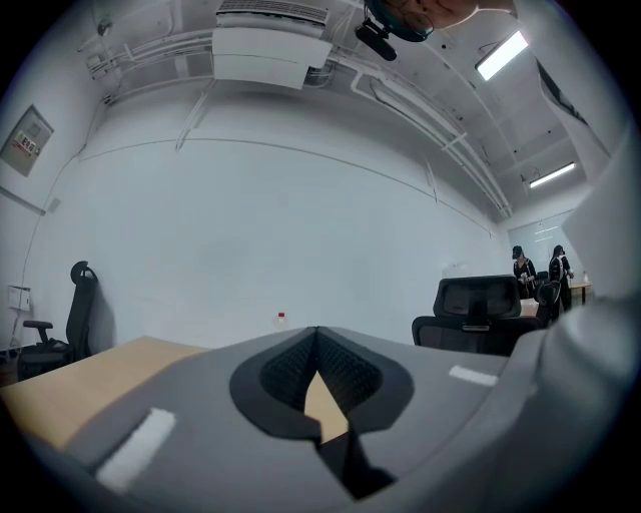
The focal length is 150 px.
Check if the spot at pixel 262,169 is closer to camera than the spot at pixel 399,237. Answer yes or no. yes
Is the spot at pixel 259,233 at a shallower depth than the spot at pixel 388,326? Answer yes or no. yes
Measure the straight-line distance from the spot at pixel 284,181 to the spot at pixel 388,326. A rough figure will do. 129 centimetres or so.
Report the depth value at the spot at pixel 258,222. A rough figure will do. The camera is 87 centimetres from the spot at pixel 258,222.
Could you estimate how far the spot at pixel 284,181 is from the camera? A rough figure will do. 97 centimetres.
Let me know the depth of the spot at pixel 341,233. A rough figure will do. Estimated at 103 centimetres.
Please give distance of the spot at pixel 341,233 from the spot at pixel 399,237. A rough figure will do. roughly 58 centimetres
